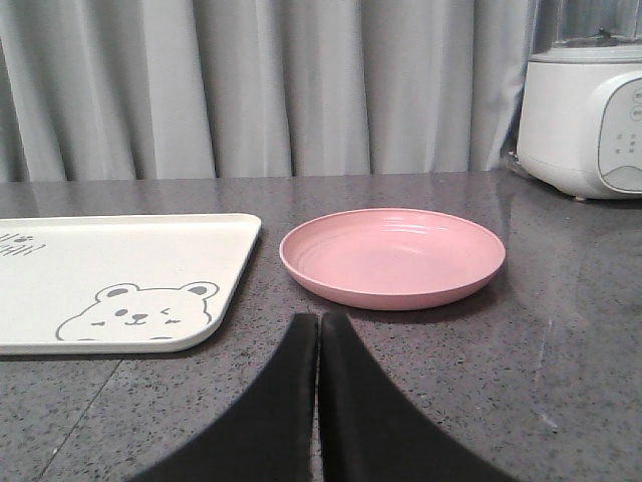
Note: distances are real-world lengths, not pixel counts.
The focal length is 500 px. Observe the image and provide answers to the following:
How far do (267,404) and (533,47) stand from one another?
770 mm

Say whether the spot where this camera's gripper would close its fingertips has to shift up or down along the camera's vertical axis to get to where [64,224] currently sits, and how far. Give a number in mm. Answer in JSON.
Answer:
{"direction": "up", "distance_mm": 32}

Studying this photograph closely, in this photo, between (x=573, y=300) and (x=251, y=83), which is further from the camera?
(x=251, y=83)

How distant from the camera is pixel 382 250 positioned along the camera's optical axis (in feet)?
1.62

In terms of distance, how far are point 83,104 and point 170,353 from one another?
1.975ft

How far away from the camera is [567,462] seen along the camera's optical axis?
25.0cm

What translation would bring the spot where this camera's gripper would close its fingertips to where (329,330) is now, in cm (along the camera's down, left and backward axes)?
(-0.8, -0.2, 1.6)

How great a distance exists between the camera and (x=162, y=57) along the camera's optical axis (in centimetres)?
75.5

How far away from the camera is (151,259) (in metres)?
0.50

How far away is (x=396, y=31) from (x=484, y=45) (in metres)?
0.13

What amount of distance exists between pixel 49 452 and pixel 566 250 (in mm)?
458

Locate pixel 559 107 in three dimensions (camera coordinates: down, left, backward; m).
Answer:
(-0.143, -0.289, -0.605)

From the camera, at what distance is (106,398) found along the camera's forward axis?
310mm

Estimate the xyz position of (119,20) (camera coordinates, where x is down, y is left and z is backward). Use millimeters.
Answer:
(-310, 303, -754)

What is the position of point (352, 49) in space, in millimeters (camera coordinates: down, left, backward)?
(-261, -47, -736)

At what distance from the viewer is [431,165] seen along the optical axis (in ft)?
2.63

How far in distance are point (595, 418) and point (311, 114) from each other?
61.8 cm

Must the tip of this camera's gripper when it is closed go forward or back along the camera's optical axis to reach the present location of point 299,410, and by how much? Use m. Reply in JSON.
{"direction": "back", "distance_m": 0.045}

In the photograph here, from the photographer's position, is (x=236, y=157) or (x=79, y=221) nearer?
(x=79, y=221)

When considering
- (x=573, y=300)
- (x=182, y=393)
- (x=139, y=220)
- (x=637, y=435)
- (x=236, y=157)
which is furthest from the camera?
(x=236, y=157)

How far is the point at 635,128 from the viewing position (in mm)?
557

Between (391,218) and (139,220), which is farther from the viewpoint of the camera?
(139,220)

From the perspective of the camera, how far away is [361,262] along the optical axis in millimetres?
469

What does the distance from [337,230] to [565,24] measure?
45.8 centimetres

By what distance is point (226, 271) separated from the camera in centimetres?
46.4

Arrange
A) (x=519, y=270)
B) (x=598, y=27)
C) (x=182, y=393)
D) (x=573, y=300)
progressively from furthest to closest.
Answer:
(x=598, y=27)
(x=519, y=270)
(x=573, y=300)
(x=182, y=393)

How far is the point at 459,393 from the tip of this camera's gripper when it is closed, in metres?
0.21
